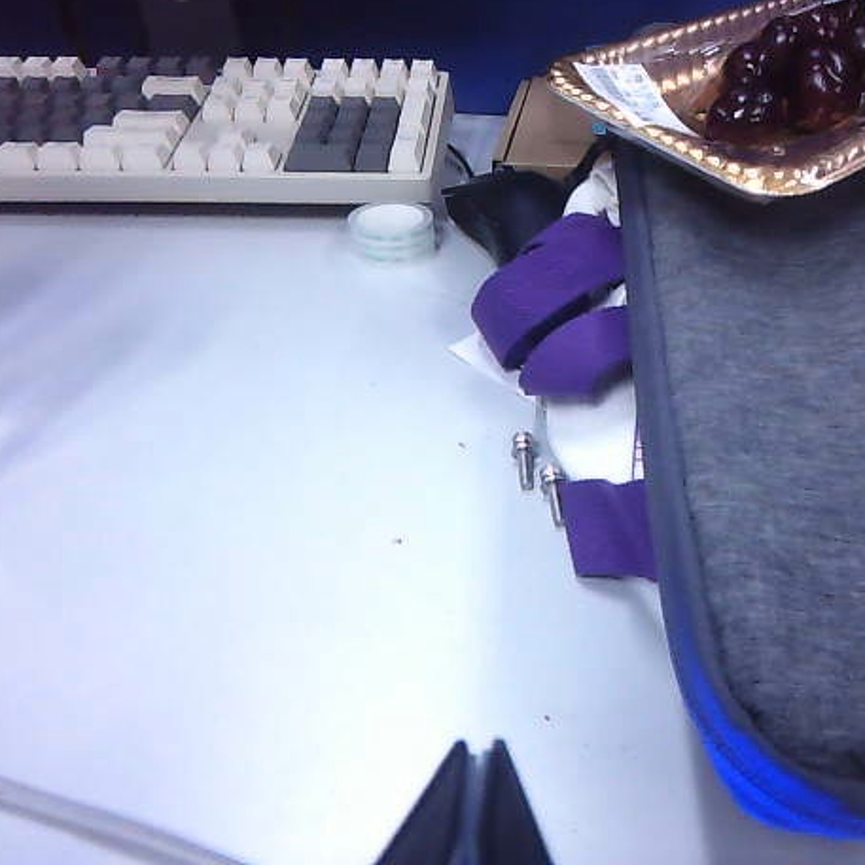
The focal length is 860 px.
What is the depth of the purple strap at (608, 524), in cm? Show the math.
Physical size ≈ 3.1 cm
Edges: (608, 481), (608, 576)
Apparent size = 576 − 481 = 95 px
Depth = focal length × physical size ÷ apparent size = 860 × 3.1 ÷ 95 = 28.1 cm
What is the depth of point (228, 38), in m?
0.609
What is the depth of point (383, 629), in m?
0.269
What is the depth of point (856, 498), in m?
0.221
